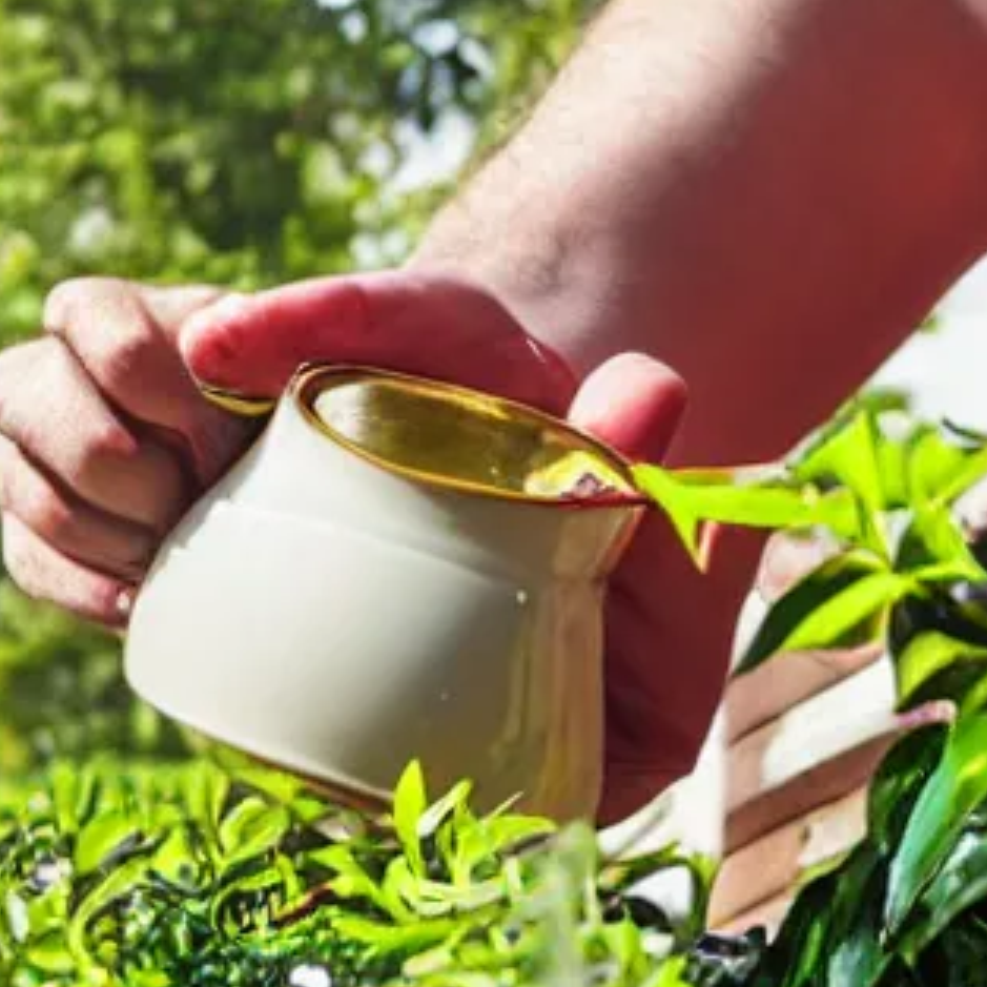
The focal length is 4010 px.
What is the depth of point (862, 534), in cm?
62.9
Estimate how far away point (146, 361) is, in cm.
85.9
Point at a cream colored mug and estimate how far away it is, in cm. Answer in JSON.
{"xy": [395, 594], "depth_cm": 75.5}
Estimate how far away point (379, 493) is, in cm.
75.8
